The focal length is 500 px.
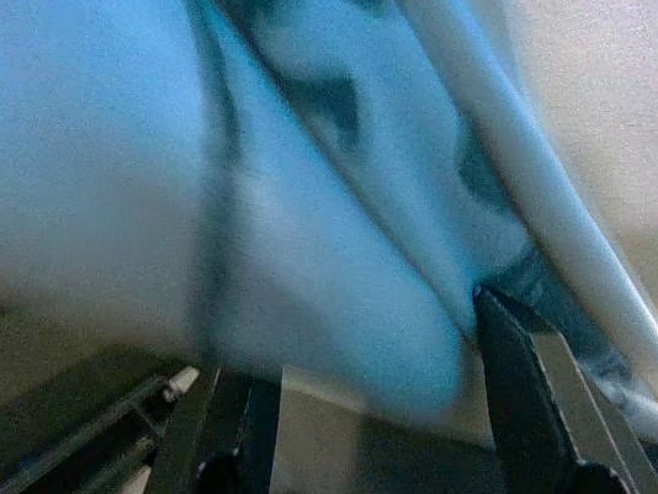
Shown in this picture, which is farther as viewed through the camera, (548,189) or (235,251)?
(548,189)

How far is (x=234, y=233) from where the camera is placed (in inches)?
2.45

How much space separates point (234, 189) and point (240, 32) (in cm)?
2.2

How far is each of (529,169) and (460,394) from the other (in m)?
0.04

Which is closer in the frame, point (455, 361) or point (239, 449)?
point (239, 449)

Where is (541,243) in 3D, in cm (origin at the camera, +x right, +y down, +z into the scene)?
(4.0, -0.1, 9.5)

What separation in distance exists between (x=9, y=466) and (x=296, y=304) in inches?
9.57

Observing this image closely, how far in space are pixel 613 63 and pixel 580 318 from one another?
0.41 metres

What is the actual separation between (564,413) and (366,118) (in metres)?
0.05

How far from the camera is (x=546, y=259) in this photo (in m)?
0.10

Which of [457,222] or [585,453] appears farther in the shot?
[457,222]

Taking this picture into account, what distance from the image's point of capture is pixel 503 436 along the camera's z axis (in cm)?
8.2

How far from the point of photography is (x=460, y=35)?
73 mm

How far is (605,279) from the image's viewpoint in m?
0.10

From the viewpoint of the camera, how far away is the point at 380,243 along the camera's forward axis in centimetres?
8.0

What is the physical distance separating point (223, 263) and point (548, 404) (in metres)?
0.05

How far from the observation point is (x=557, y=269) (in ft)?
0.32

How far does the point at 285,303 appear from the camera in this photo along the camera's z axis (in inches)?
2.69

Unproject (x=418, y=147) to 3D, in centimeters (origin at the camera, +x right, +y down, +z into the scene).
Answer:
(1.4, -1.6, 8.0)

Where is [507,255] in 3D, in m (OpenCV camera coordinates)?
(0.033, 0.002, 0.094)

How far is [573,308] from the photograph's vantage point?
0.10 m
